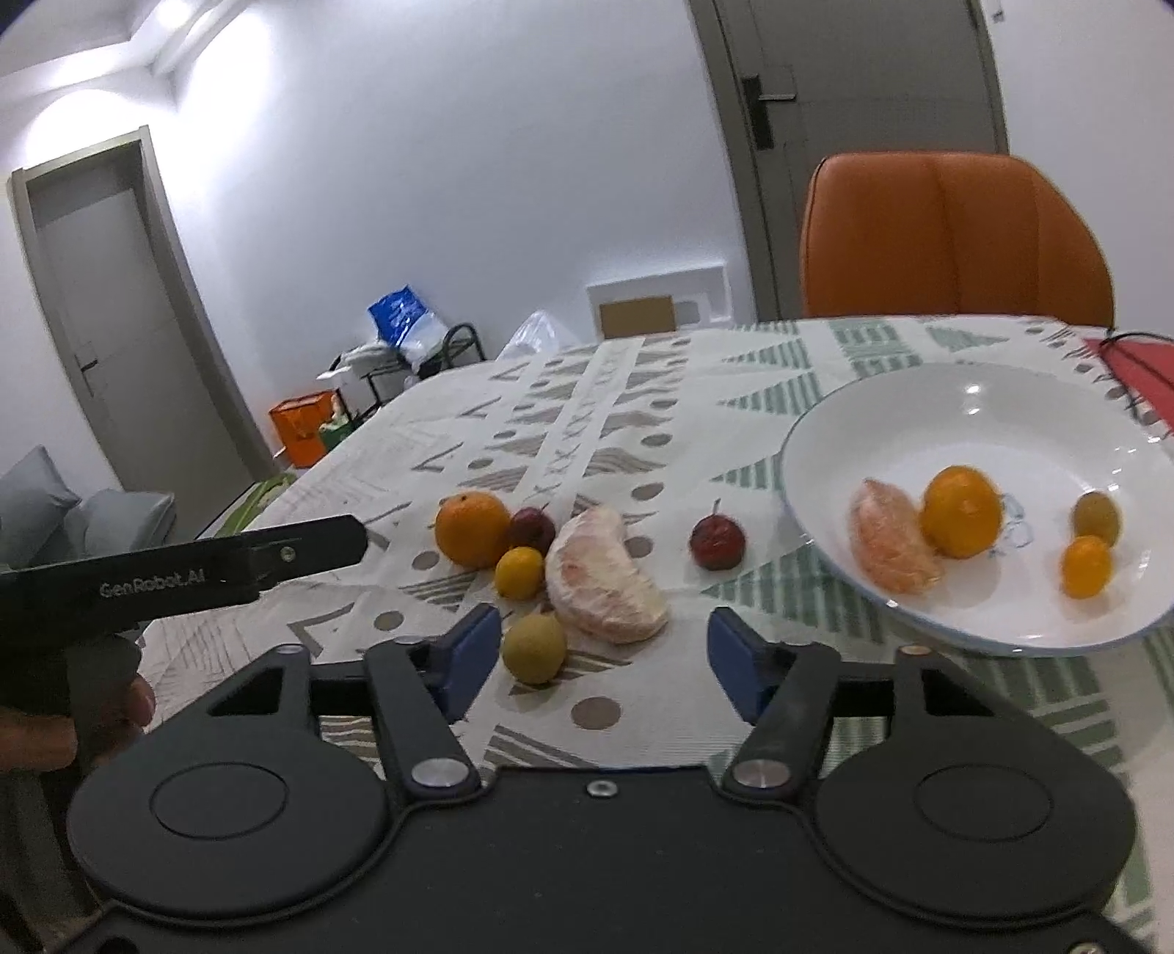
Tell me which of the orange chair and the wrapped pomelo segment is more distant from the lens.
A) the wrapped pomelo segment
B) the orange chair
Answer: B
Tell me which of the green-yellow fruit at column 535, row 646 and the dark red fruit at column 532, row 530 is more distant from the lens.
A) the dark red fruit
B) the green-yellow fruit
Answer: A
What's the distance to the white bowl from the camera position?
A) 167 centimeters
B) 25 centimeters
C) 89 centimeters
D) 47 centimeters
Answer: B
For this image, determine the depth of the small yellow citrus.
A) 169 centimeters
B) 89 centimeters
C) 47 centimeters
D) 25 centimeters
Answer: D
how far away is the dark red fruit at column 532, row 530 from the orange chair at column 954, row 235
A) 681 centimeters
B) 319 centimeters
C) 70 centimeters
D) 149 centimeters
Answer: C
